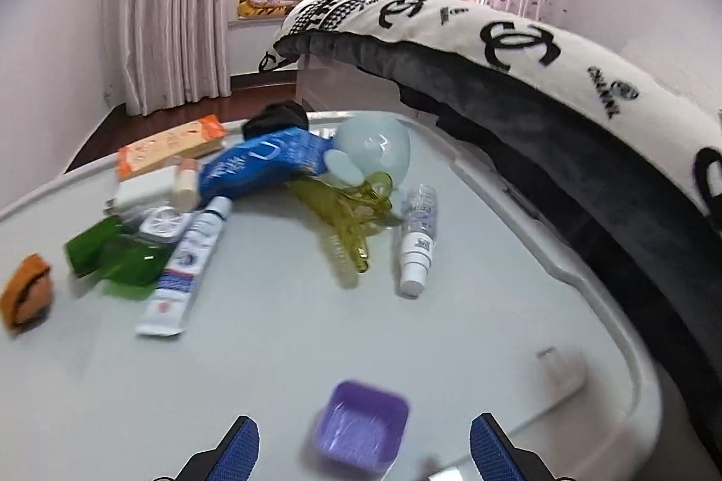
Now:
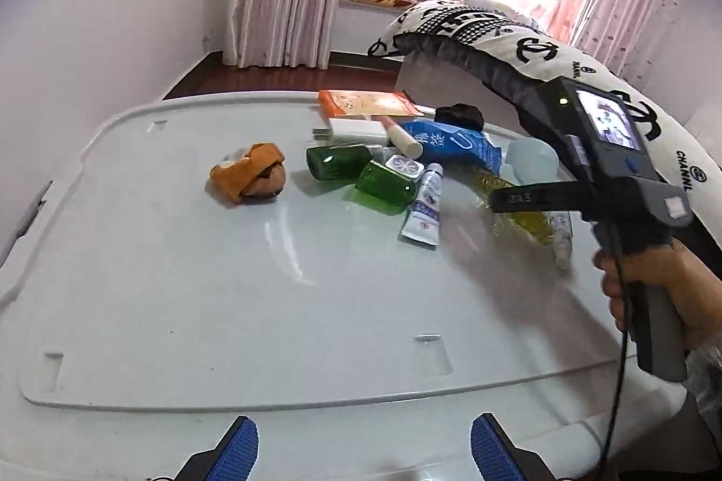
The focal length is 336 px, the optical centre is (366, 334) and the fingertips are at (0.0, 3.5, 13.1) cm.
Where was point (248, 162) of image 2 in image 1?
[8, 290]
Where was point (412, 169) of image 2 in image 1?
[174, 223]
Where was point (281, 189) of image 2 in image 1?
[48, 303]
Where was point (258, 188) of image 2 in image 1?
[23, 314]
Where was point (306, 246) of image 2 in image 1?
[55, 373]
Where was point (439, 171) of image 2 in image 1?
[219, 209]
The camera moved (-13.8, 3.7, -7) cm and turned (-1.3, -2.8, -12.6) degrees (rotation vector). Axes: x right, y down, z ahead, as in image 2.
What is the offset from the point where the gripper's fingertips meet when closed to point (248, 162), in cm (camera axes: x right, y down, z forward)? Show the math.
Same point in image 1: (8, 290)
Lens distortion: too large to triangulate
Depth ≈ 20.4 cm
Right of the camera ≈ -8.4 cm
Down from the camera ≈ -12.2 cm
From the fingertips = (right, down, depth) - fingertips = (-8.4, -12.2, 20.4) - (0.0, 3.5, 13.1) = (-8.4, -15.7, 7.3) cm
Between the fingers? no
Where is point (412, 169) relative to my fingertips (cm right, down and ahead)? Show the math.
Same point in image 1: (174, 223)
Lens distortion: too large to triangulate
Depth ≈ 25.6 cm
Right of the camera ≈ 3.8 cm
Down from the camera ≈ -14.0 cm
From the fingertips = (right, down, depth) - fingertips = (3.8, -14.0, 25.6) - (0.0, 3.5, 13.1) = (3.8, -17.5, 12.5) cm
Between the fingers? no
